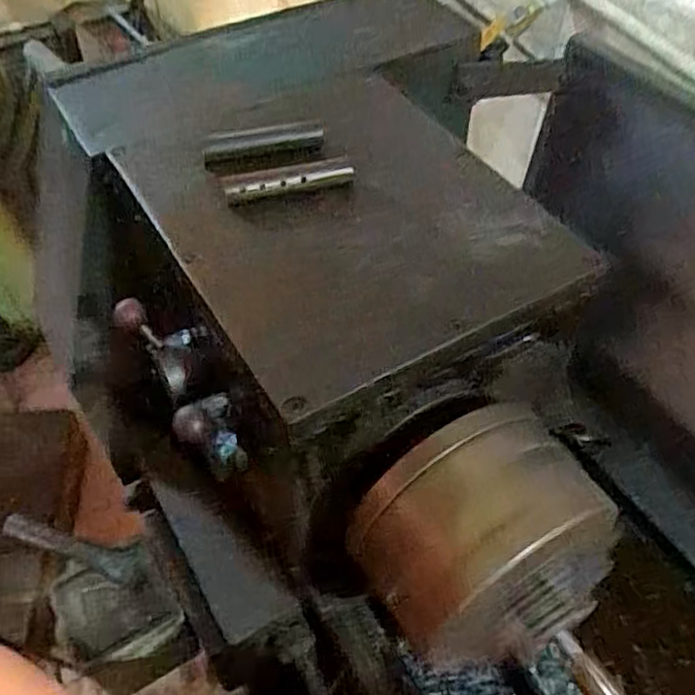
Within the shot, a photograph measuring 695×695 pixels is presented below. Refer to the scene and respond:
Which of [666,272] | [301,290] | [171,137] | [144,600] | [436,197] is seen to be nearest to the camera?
[301,290]

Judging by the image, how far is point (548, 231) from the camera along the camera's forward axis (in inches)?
15.11

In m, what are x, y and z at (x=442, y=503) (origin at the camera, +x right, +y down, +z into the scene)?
(0.044, 0.073, 0.316)

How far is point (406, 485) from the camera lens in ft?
1.066

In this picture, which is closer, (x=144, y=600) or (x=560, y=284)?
(x=560, y=284)

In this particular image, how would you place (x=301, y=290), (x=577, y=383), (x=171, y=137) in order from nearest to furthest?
1. (x=301, y=290)
2. (x=171, y=137)
3. (x=577, y=383)

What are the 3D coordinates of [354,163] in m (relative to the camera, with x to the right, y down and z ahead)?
(0.004, -0.112, 0.413)

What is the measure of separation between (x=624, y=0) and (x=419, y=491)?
794mm

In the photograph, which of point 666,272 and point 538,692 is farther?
point 666,272

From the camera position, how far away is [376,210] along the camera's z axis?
395 mm

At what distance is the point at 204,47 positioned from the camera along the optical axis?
53.7 cm

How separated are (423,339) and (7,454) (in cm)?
142.4

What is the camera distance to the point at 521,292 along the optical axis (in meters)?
0.356

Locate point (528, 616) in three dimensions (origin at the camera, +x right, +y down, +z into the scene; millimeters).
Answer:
(85, 126, 317)

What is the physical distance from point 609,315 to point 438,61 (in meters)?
0.319

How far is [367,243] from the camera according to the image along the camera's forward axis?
0.382 m

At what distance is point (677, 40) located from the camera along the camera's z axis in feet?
2.637

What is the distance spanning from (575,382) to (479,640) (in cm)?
45.2

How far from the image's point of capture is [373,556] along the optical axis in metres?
0.335

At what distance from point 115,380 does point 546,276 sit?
14.77 inches

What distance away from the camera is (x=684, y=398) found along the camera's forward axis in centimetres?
64.2

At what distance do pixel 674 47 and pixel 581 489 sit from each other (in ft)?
2.322

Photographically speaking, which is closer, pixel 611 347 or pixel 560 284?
pixel 560 284
